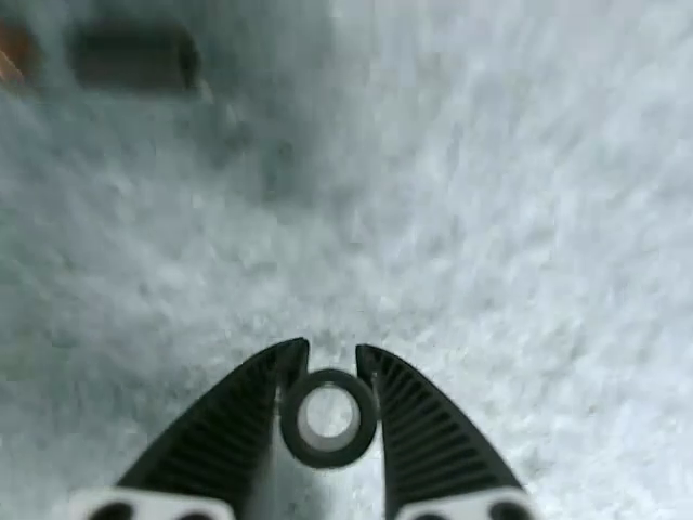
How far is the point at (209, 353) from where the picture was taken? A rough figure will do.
7 inches
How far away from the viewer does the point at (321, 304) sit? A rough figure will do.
7 inches
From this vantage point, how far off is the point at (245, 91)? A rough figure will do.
7 inches
